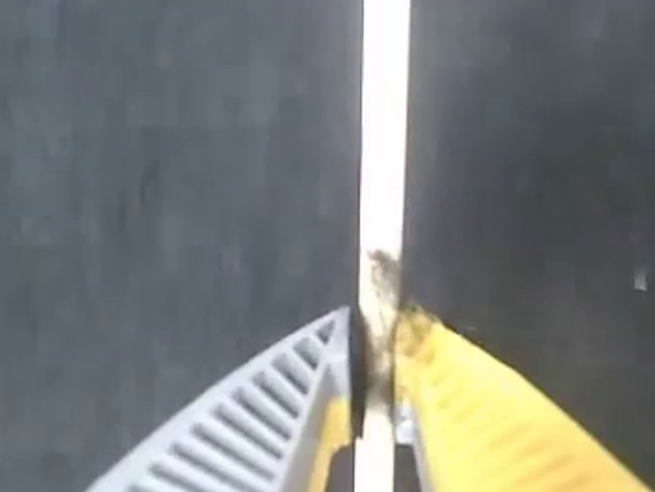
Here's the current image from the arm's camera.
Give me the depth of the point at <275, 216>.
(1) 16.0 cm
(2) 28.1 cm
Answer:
1
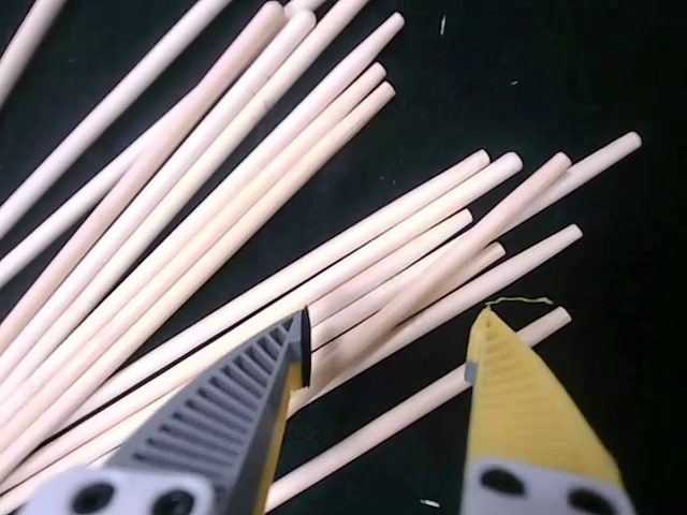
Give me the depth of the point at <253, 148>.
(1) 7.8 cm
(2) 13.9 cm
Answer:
2
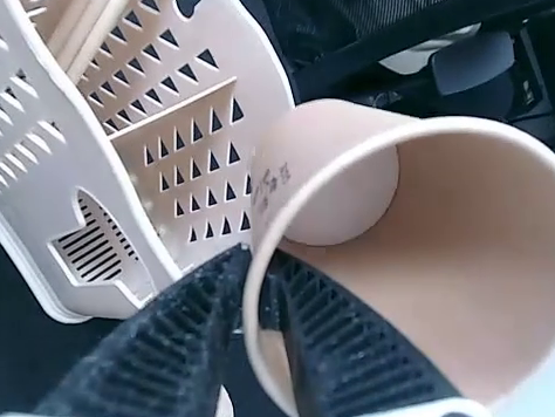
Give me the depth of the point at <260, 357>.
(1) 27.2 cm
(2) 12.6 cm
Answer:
2
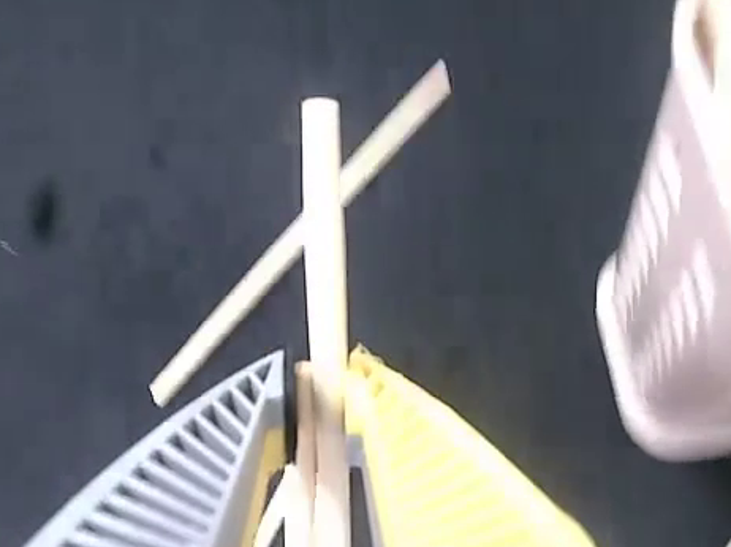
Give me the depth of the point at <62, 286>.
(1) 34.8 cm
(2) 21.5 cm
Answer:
1
